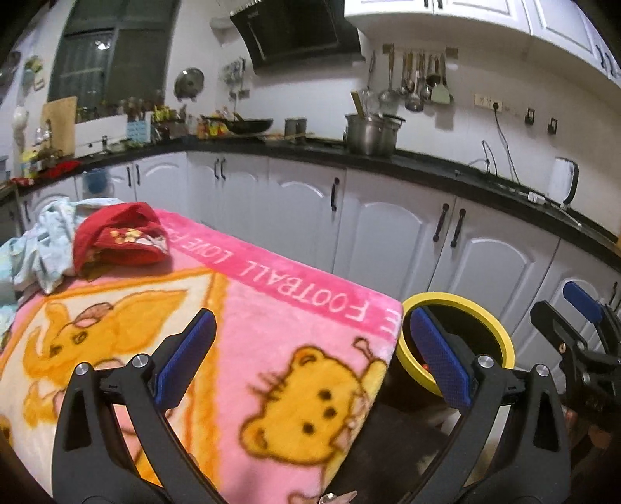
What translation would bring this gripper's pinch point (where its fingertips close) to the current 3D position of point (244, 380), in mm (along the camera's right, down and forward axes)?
(-73, 114, 98)

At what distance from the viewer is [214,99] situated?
1.875 m

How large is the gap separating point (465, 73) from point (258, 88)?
150.8cm

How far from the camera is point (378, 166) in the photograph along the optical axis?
72.9 cm

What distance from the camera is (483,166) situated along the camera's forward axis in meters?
0.890

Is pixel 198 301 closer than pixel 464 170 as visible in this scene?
Yes

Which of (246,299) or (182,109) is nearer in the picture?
(246,299)

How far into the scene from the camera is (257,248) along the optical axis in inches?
20.11

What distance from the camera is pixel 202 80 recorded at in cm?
164.5

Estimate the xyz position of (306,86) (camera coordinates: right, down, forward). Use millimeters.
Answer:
(-24, -1080, 1349)

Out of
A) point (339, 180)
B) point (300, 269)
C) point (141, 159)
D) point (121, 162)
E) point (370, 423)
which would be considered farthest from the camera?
point (141, 159)

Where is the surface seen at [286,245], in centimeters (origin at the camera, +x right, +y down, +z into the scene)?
(-11.2, -0.5, 113.0)

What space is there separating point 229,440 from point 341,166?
32.90 inches

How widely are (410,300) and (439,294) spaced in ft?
0.292

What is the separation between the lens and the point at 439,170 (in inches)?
29.84

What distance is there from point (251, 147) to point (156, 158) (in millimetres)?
768

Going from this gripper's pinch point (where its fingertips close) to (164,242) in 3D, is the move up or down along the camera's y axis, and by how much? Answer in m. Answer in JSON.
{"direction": "up", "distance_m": 0.042}

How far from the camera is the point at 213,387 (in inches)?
8.36

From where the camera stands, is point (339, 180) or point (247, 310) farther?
point (339, 180)

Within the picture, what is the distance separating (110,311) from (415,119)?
1.418 m

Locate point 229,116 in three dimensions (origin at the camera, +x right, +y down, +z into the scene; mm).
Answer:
(-687, -1102, 1727)

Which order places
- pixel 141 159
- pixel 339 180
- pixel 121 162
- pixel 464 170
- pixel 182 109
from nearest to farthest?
pixel 339 180, pixel 464 170, pixel 121 162, pixel 141 159, pixel 182 109

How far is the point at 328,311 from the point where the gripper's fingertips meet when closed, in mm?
230

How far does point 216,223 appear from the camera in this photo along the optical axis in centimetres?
146.9

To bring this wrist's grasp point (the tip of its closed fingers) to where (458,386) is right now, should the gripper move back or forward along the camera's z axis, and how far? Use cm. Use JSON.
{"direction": "back", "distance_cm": 7.0}

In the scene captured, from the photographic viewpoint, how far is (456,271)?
0.683 m

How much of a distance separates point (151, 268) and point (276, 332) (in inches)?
11.24
